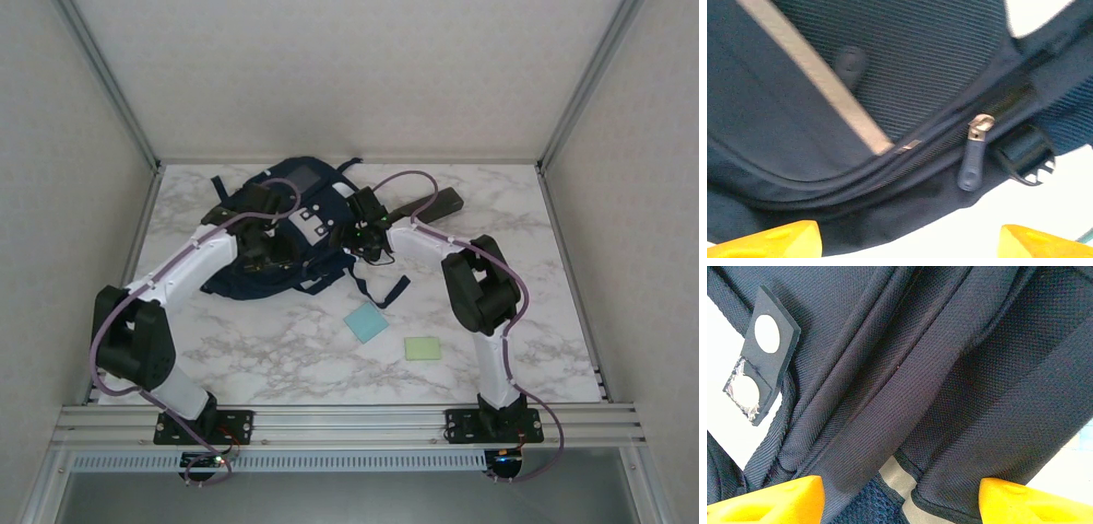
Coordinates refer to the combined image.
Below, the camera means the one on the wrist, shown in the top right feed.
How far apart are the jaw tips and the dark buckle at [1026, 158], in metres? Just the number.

0.105

